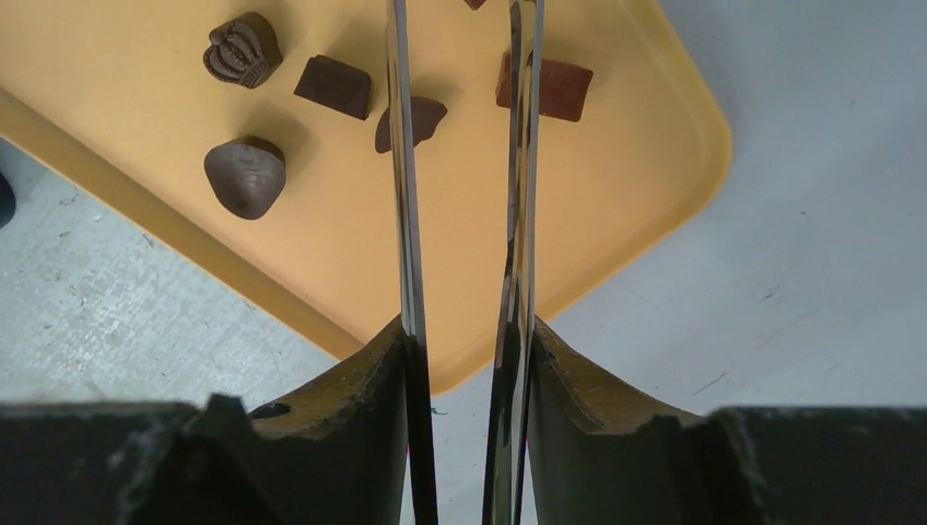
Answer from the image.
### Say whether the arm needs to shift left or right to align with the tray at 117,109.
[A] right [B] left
B

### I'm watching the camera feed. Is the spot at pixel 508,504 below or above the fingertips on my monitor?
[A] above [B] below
B

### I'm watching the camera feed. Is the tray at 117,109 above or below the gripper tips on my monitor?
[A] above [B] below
A

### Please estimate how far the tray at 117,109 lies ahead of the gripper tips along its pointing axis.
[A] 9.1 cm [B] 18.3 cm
A

